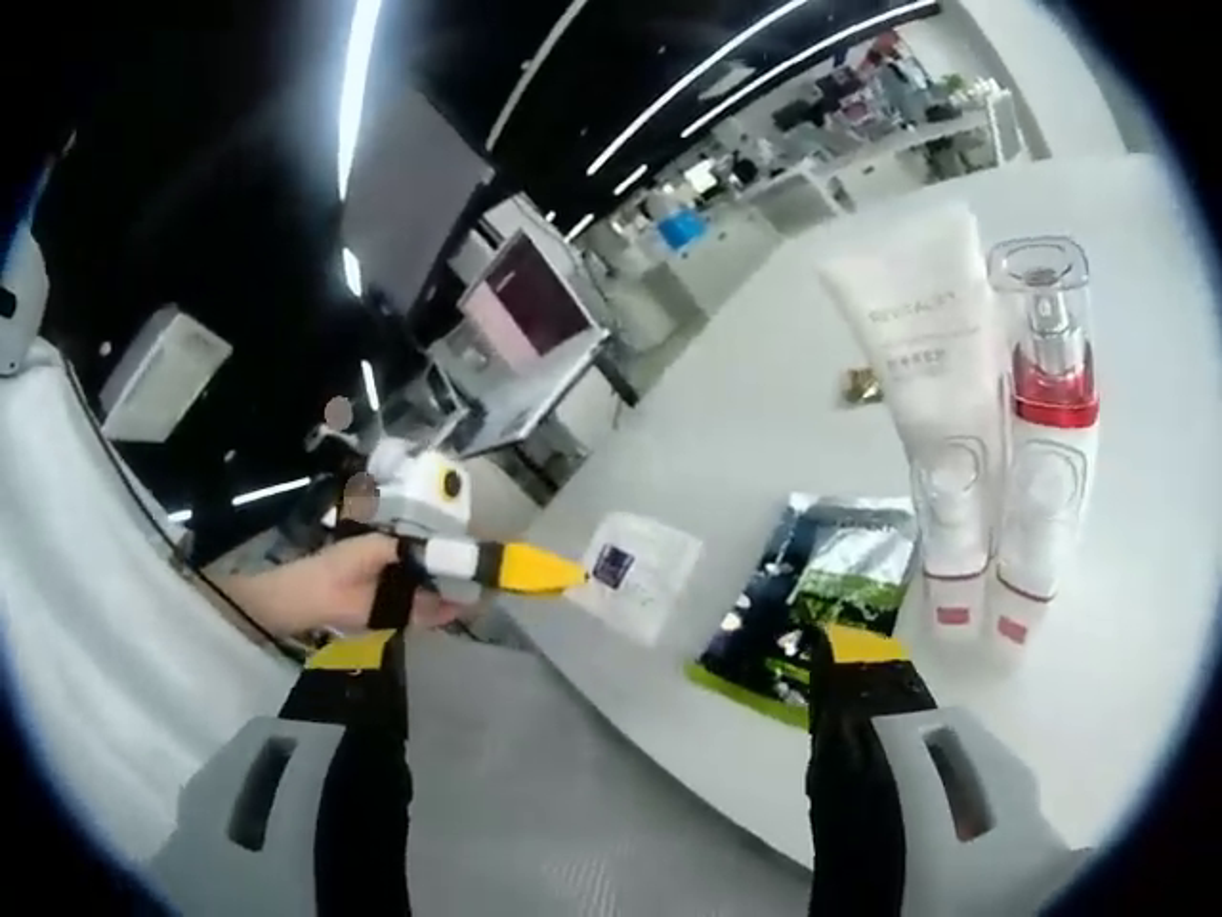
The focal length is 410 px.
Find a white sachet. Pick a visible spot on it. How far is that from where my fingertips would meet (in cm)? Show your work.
Where the fingertips would meet: at (638, 624), depth ≈ 12.8 cm
White sachet: at (636, 574), depth ≈ 21.7 cm
Forward = object depth - fingertip depth = 21.7 - 12.8 = 8.9 cm
Right of the fingertips ≈ 0.6 cm
Down from the fingertips ≈ 0.8 cm
Total distance = √(forward² + right² + down²) = √(8.9² + 0.6² + 0.8²) = 9.0 cm
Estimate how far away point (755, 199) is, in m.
1.64
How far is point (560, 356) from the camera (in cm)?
71.7
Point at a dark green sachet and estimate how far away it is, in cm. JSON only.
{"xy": [810, 600], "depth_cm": 21.6}
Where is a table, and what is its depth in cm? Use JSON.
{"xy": [762, 411], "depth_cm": 42.7}
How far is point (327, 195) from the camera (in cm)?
179.9
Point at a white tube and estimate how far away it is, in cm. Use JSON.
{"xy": [932, 402], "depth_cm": 10.4}
